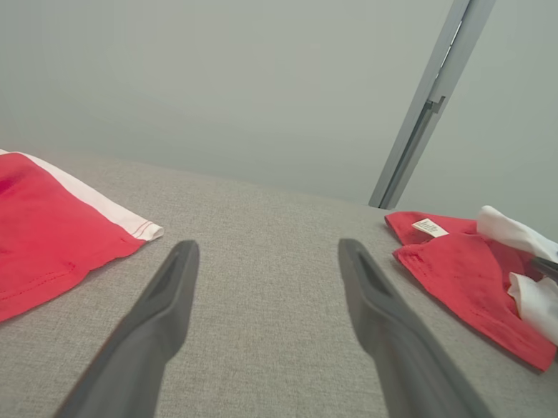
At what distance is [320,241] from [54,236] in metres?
0.228

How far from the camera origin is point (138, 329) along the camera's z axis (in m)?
0.071

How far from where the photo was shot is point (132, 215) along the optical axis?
29.9cm

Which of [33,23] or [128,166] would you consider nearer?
[128,166]

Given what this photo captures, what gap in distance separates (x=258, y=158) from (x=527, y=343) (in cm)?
55.5

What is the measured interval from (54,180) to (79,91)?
1.361ft

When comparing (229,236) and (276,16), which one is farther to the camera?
(276,16)

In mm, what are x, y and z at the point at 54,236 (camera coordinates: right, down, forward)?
(-163, 20, 250)

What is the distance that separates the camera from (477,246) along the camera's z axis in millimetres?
337

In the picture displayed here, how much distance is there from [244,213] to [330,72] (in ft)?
1.331

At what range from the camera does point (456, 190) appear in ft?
2.626

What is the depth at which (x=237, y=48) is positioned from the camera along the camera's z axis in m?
0.624

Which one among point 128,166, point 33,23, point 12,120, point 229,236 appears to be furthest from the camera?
point 12,120

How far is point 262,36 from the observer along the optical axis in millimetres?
619

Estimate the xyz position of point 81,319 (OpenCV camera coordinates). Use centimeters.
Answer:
(-12.1, 6.8, 20.9)

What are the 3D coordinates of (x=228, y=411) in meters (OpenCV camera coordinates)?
(-0.027, 0.111, 0.184)

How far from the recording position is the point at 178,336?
82 millimetres

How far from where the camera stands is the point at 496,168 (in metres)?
0.777

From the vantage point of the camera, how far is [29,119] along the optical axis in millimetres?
643

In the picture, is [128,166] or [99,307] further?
[128,166]

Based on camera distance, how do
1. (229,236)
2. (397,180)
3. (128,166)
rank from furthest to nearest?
(397,180), (128,166), (229,236)

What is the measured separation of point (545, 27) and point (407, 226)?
0.557 m

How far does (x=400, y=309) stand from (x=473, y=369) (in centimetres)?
22.8
